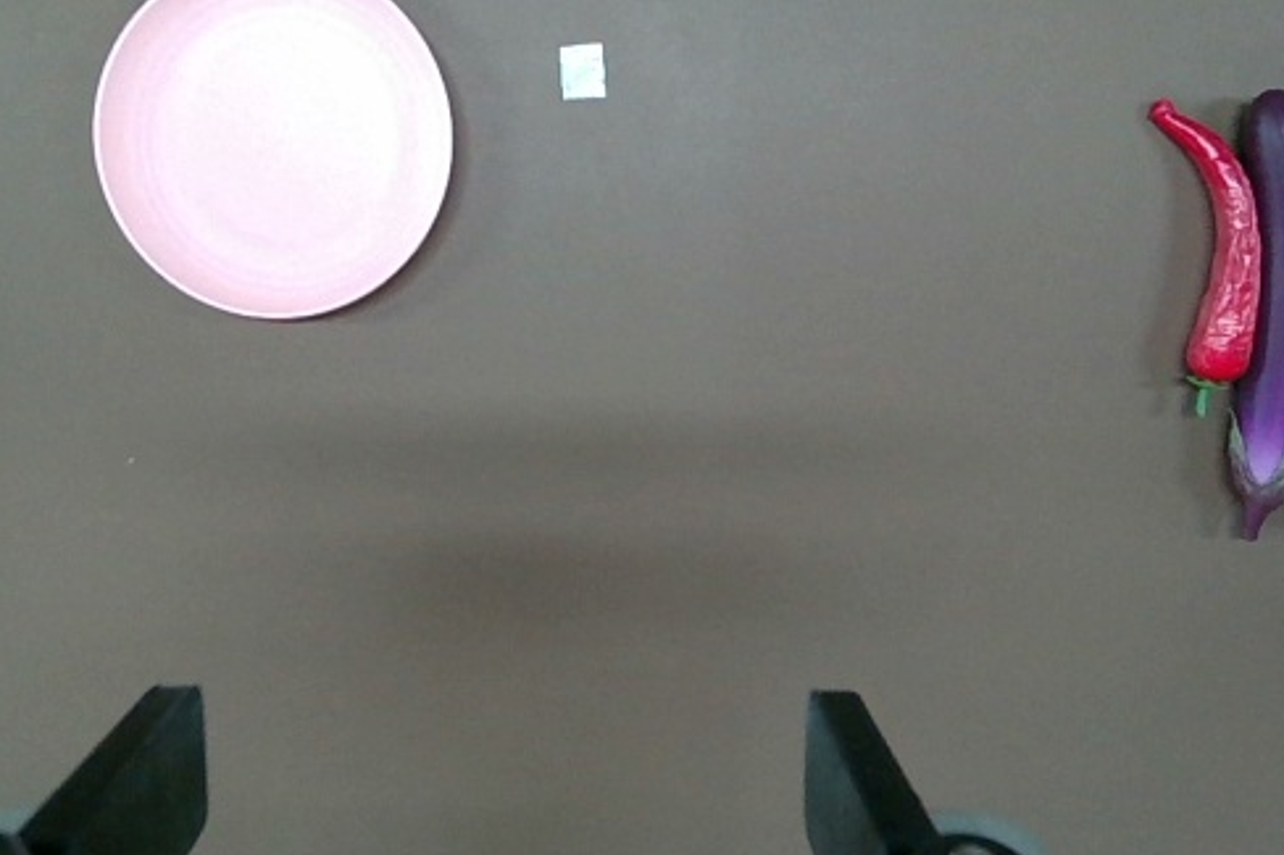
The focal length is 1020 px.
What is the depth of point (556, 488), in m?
0.594
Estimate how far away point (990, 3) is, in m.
0.562
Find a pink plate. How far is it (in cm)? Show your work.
Pixel: (269, 119)
Edges: (96, 135), (451, 135)
Size in pixels = 451 − 96 = 355 px
Actual size ≈ 19.7 cm
Distance from the camera = focal length × actual size / size in pixels = 1020 × 19.7 / 355 = 56.6 cm
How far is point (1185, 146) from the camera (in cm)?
56.4
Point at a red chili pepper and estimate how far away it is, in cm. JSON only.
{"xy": [1224, 335], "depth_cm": 55.3}
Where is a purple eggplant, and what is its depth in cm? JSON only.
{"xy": [1282, 146], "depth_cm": 54.0}
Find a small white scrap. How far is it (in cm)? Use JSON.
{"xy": [580, 59], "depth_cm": 57.0}
